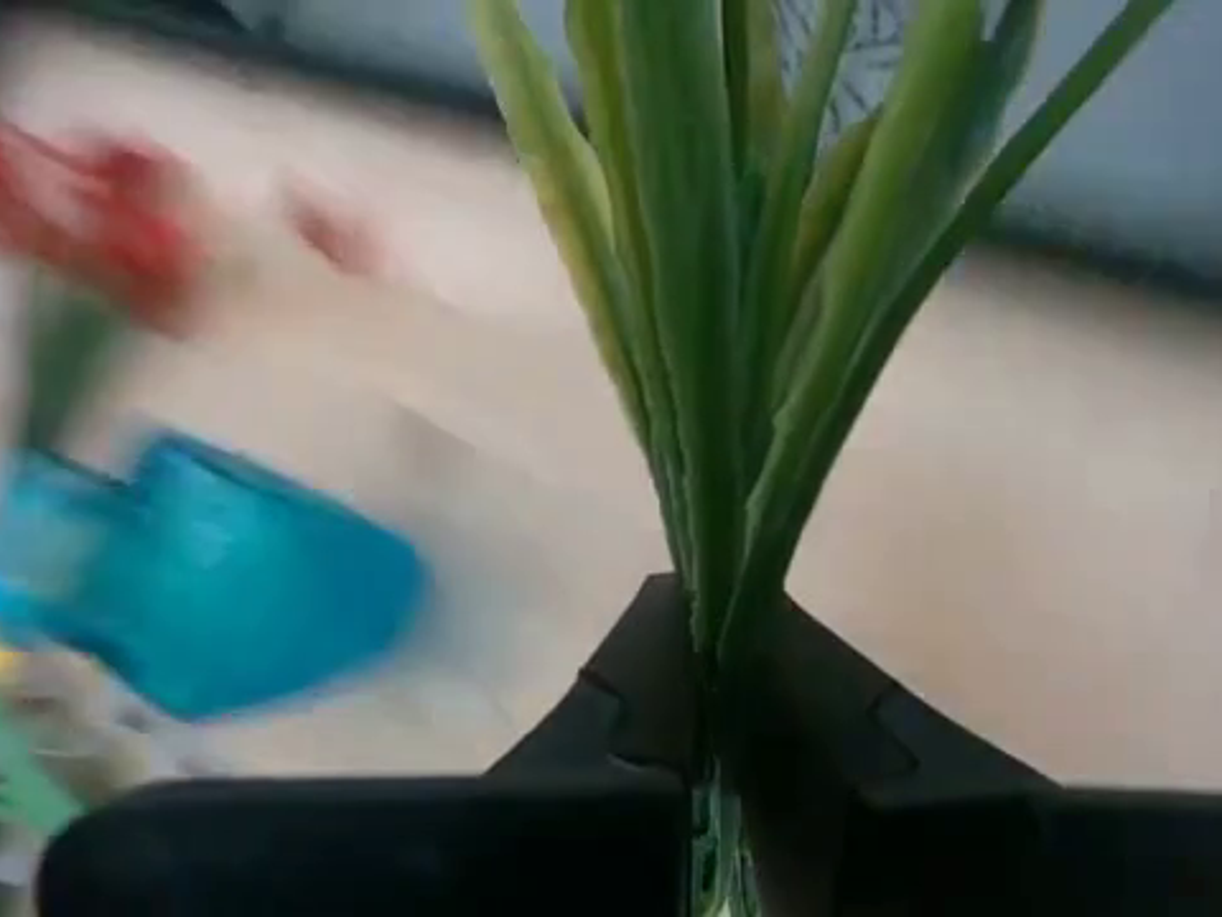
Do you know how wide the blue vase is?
66 mm.
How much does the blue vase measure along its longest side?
107 mm.
